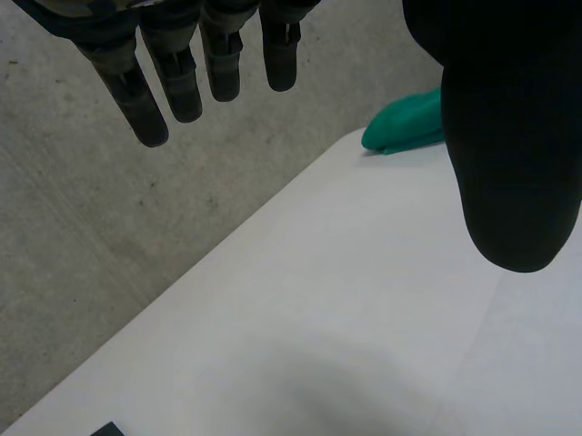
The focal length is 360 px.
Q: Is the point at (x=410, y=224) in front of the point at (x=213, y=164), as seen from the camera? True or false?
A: True
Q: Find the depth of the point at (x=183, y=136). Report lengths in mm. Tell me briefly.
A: I'd estimate 686 mm.
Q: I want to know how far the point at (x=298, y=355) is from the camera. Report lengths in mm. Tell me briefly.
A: Its depth is about 322 mm.
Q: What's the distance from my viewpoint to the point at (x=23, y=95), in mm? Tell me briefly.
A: 532 mm from the camera.
